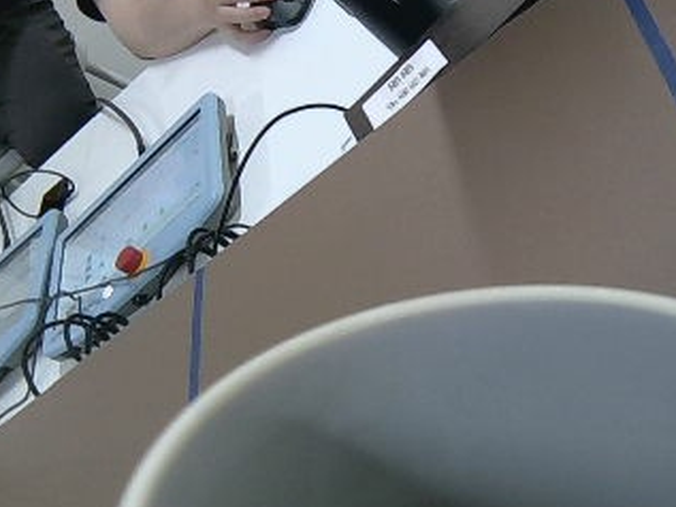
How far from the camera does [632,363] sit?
0.12m

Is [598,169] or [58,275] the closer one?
[598,169]

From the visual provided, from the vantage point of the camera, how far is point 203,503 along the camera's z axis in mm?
118

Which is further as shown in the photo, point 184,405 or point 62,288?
point 62,288

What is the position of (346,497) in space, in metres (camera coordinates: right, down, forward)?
(0.001, 0.033, 0.132)

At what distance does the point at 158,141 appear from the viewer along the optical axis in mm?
1210

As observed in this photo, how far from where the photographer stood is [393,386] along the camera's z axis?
5.12 inches

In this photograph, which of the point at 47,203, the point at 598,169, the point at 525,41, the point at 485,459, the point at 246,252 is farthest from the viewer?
the point at 47,203

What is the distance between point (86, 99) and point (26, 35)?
19.3 cm

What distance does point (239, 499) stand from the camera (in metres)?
0.12

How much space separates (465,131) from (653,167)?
165mm

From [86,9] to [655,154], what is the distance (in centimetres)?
123.1

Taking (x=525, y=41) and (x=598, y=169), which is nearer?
(x=598, y=169)

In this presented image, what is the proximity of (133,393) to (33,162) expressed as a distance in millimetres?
1040

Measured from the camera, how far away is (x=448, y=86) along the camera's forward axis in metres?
0.69

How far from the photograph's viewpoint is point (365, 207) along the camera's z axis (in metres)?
0.69

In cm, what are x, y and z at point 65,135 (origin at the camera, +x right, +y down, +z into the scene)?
(-45.1, -19.7, 172.0)

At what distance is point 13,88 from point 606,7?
1.38 m

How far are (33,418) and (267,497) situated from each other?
0.82m

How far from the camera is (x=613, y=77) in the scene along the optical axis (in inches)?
22.25

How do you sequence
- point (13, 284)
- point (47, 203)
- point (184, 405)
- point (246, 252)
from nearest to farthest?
point (184, 405)
point (246, 252)
point (13, 284)
point (47, 203)

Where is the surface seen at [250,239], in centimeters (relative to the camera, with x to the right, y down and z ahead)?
(-6.7, -1.1, 78.0)

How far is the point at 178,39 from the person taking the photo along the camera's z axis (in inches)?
55.01
